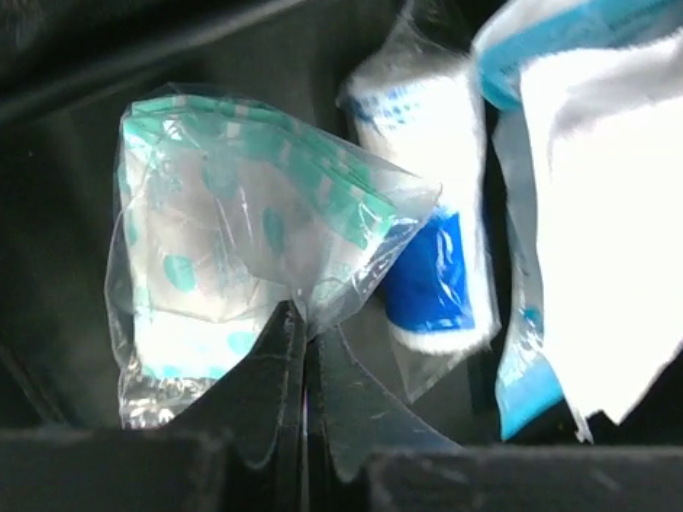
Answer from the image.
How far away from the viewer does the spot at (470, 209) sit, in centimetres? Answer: 16.7 cm
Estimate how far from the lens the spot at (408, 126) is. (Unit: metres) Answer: 0.154 m
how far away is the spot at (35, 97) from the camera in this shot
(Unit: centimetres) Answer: 7.9 cm
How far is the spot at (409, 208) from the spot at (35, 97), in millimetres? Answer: 73 mm
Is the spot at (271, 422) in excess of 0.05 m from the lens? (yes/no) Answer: yes
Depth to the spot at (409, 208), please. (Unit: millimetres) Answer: 128 mm
